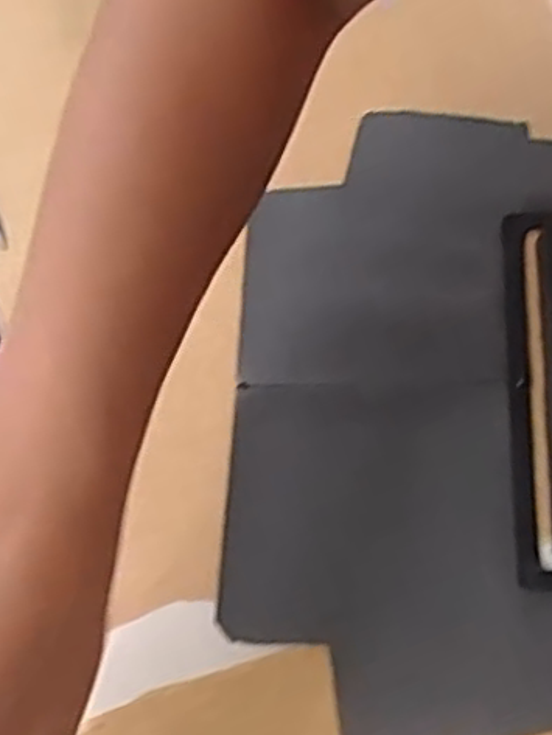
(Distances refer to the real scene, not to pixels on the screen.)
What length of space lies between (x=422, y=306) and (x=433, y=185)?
0.063 meters

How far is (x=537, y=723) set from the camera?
0.317m

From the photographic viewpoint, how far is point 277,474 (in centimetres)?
37.7

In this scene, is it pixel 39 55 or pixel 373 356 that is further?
pixel 39 55

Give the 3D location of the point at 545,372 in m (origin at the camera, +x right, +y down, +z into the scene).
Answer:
(0.116, 0.002, 0.375)

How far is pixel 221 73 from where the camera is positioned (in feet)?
1.040

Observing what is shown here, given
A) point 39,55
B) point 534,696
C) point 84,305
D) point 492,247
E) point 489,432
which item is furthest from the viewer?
point 39,55

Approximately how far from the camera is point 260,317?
409 mm

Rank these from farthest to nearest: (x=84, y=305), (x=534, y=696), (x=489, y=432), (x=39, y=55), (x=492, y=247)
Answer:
(x=39, y=55) > (x=492, y=247) > (x=489, y=432) > (x=534, y=696) > (x=84, y=305)

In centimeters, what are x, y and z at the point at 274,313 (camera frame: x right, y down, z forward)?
(0.0, -2.4, 41.0)

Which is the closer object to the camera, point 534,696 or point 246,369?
point 534,696

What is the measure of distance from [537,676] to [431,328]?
0.518 ft

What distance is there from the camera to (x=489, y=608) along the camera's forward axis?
1.115 feet

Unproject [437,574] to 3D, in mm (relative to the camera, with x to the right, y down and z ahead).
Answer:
(65, 84, 349)

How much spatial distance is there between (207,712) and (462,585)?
0.368 feet

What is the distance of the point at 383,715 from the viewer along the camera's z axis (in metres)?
0.330

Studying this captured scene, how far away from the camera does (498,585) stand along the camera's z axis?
343 millimetres

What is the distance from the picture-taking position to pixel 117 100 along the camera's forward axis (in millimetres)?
310

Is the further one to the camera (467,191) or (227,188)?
(467,191)

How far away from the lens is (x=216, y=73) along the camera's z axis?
316 mm

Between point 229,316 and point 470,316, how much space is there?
0.355 ft

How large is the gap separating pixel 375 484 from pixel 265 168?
13.4 cm

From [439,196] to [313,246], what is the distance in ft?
0.212
